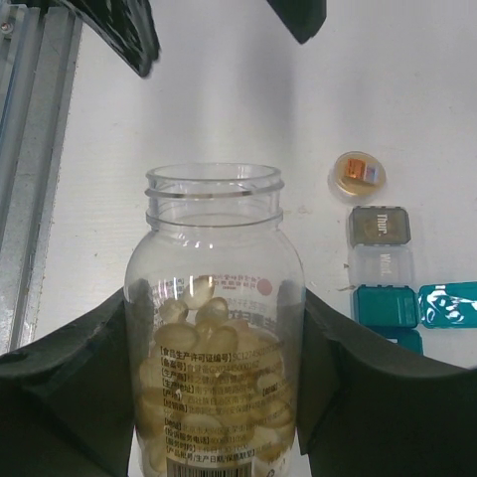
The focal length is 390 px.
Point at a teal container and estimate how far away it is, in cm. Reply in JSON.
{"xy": [388, 303], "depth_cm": 25.7}
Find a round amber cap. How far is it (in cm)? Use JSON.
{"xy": [358, 174], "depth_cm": 30.3}
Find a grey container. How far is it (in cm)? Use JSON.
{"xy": [380, 226], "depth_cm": 27.2}
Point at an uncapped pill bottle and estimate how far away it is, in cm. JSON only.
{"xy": [214, 328], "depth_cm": 8.8}
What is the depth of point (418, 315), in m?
0.255
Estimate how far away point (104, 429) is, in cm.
9.2
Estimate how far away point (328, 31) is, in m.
0.351
